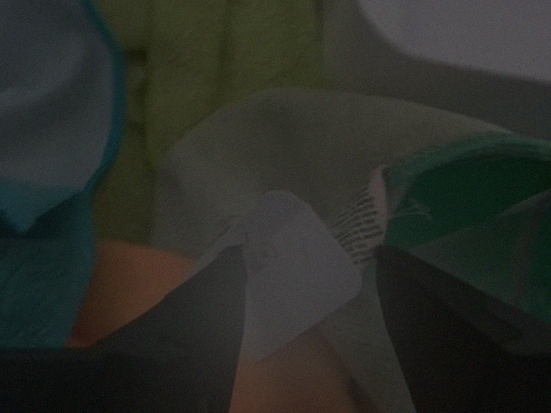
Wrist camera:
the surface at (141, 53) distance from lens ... 175 mm
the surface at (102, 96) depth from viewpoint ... 166 mm
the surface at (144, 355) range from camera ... 57 mm
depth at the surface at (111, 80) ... 167 mm
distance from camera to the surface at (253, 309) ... 116 mm
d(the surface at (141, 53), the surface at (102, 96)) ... 27 mm
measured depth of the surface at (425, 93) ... 155 mm
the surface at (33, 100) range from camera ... 153 mm
